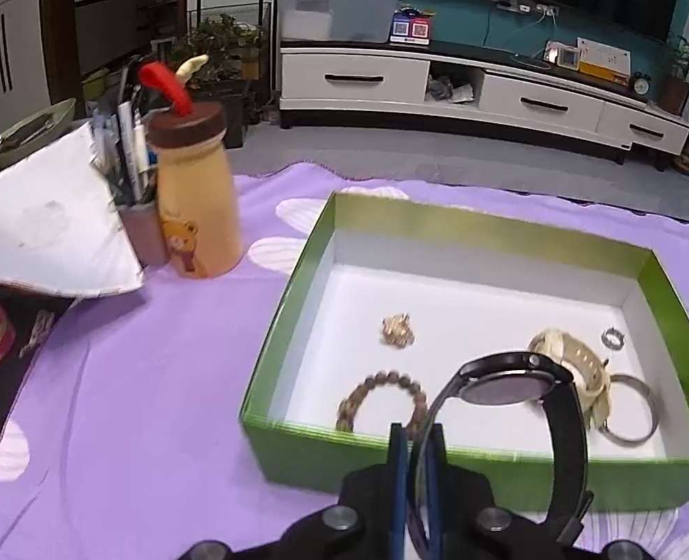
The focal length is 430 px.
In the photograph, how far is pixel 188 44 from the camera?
5.075ft

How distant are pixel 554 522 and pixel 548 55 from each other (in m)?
2.21

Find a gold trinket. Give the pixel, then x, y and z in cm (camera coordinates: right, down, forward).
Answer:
[398,329], at (3.8, 3.5, 30.2)

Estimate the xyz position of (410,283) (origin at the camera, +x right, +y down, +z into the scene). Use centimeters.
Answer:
(5.5, 0.2, 35.6)

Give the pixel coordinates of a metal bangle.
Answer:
(632, 411)

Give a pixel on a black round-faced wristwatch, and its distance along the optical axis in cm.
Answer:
(511, 383), 11.5 cm

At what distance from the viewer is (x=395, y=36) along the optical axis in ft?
5.17

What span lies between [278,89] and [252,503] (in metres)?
1.79

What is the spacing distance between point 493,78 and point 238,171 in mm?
1098

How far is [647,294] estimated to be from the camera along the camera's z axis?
292 millimetres

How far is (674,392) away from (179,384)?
0.35m

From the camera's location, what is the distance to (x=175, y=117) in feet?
0.96

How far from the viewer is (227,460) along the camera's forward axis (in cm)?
23.5

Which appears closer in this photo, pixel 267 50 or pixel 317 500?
pixel 317 500

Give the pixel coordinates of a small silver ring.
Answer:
(613, 338)

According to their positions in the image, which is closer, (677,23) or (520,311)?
(520,311)

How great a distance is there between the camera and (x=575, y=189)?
5.005ft

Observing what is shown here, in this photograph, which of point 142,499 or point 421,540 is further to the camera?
point 142,499

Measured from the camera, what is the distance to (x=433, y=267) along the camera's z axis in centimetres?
35.4

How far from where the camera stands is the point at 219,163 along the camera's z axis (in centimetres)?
32.3

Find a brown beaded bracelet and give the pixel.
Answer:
(384,404)

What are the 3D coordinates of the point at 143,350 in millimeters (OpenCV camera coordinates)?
(-156, 49, 298)

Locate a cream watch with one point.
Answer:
(577, 366)
